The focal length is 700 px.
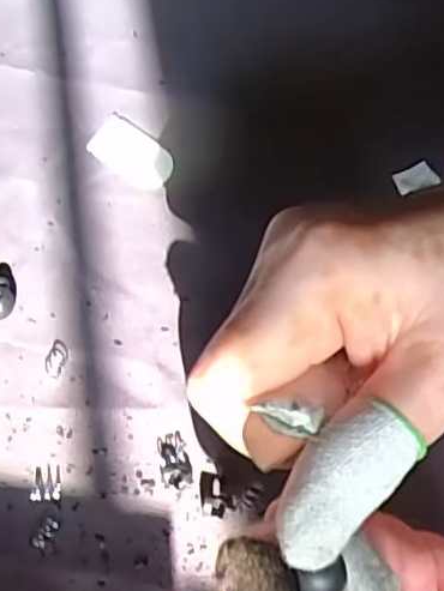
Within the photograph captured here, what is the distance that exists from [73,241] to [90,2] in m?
0.178

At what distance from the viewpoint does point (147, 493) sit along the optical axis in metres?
0.279

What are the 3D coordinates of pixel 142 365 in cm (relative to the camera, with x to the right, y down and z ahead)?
(-3.6, 3.1, 31.0)

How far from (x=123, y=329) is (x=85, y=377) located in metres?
0.028

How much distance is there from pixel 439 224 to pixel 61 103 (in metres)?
0.281

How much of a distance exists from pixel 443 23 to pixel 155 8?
0.179 metres

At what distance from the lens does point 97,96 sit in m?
0.401

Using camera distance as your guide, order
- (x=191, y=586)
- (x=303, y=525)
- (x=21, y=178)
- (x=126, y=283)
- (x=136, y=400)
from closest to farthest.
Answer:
(x=303, y=525) < (x=191, y=586) < (x=136, y=400) < (x=126, y=283) < (x=21, y=178)

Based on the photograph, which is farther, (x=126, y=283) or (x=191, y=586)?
(x=126, y=283)

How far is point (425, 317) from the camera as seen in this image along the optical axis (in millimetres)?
168

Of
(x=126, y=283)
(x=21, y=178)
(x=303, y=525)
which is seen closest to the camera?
(x=303, y=525)

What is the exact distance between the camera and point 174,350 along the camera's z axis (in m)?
0.314

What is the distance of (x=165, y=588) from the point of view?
0.254 m

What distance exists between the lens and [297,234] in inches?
6.87

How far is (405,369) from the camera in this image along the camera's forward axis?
164 millimetres

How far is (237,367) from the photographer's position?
0.539 feet

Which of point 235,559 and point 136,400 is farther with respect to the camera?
point 136,400

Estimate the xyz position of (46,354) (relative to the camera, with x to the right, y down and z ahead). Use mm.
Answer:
(-80, 27, 314)

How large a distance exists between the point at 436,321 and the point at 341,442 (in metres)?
0.038

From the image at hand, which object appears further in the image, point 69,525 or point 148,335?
point 148,335

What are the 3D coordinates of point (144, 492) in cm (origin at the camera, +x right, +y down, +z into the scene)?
(-3.2, 8.0, 27.9)

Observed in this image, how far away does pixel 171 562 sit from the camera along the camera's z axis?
0.262 m

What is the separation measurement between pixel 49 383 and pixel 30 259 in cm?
6.9
